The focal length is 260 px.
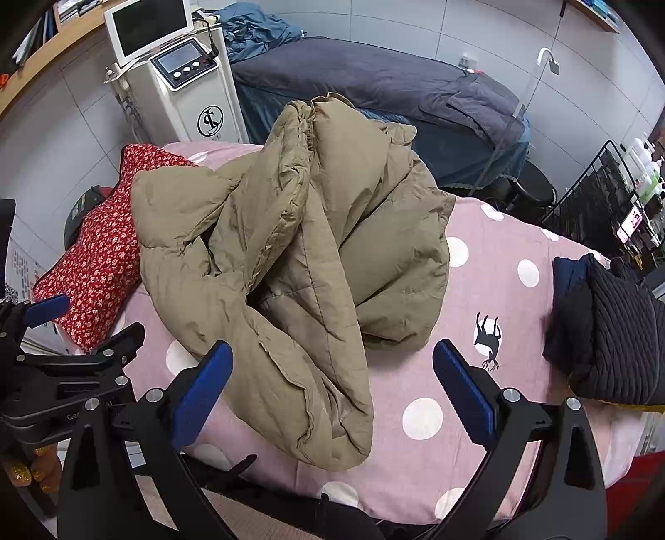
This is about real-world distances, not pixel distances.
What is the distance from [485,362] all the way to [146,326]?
0.63 metres

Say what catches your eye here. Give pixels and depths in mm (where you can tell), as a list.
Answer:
- bottle trolley (615,191)
- console machine (183,83): 617 mm
- treatment bed (374,87): 809 mm

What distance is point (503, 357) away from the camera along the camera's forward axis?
37.8cm

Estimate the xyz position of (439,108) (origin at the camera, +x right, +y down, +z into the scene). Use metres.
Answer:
(0.379, -0.561, 0.709)

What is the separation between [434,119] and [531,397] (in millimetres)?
885

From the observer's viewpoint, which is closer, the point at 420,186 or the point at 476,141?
the point at 420,186

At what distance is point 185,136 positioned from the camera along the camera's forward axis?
784 millimetres

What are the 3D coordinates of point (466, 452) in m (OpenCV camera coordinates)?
(0.223, 0.306, 0.298)

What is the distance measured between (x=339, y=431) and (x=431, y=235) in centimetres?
20.8

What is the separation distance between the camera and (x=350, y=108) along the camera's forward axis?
0.918 ft

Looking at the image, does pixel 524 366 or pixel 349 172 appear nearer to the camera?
pixel 349 172

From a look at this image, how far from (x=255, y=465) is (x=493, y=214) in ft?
2.33

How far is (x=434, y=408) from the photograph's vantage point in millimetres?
343

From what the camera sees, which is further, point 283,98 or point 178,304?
point 283,98

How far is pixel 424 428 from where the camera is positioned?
32.7cm

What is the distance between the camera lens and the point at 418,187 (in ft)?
0.92

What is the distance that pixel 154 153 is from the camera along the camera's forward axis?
458 millimetres

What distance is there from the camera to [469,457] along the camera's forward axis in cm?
29.2
